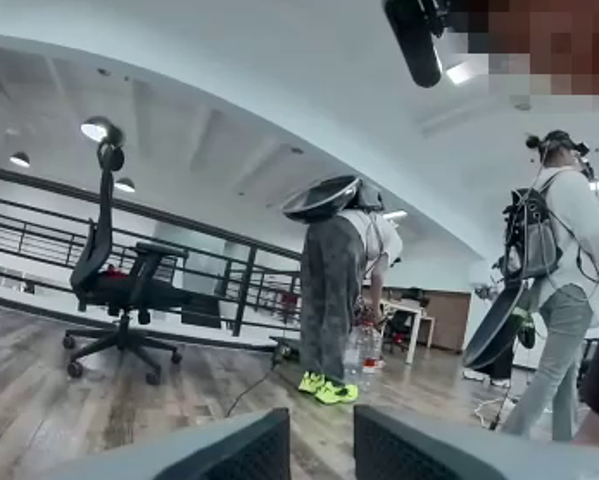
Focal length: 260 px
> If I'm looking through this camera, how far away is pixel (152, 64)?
Relative to the camera, pixel (152, 64) sits at a depth of 6.5 ft.
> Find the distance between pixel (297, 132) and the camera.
From the lens, pixel (297, 132) is about 8.6 ft away.
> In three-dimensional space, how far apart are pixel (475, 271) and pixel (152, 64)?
The vector from pixel (475, 271) to pixel (152, 64) has a length of 18.4 ft.
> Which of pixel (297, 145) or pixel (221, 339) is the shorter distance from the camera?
Between pixel (297, 145) and pixel (221, 339), the one more in the foreground is pixel (221, 339).
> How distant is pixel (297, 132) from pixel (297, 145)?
The direct distance between pixel (297, 145) and pixel (297, 132) works out to 0.6 ft.
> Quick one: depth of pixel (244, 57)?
Along the camera's viewing axis, pixel (244, 57) is 8.0 ft out.
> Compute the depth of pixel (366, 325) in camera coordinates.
The scene depth at pixel (366, 325) is 5.3 ft.
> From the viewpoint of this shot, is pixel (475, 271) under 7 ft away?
No.
